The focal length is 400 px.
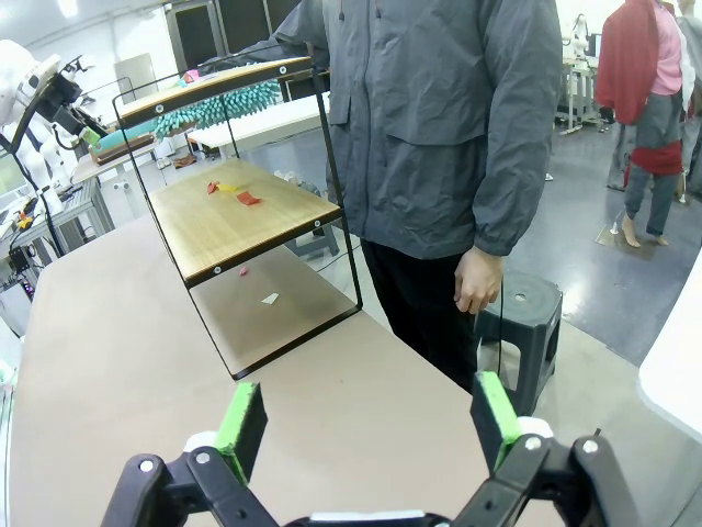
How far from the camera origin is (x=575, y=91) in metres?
3.613

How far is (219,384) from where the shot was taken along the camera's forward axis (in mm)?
481

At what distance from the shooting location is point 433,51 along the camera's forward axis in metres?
0.497

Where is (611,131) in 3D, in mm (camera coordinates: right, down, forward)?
(2876, -1566, 3506)

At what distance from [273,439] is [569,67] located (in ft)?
13.931

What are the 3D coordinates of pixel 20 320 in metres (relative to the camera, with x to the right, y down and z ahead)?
(-2.106, 0.299, 1.862)

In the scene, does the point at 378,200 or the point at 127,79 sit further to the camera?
the point at 127,79

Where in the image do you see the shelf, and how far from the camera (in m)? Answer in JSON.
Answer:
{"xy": [236, 214], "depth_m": 0.508}

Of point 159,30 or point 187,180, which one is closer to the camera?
point 187,180

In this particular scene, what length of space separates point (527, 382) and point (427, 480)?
937mm

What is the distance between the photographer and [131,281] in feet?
2.452

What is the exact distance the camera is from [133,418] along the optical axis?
0.445 meters

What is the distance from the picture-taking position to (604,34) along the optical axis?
145.8cm

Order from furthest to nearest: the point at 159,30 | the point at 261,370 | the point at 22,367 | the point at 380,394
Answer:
the point at 159,30 → the point at 22,367 → the point at 261,370 → the point at 380,394

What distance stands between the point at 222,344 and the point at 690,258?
2360mm

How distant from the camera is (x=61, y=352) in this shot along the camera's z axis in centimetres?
58.0

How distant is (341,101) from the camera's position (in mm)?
672

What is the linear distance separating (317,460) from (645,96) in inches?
82.92

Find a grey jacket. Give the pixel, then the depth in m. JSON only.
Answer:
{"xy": [439, 132], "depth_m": 0.557}
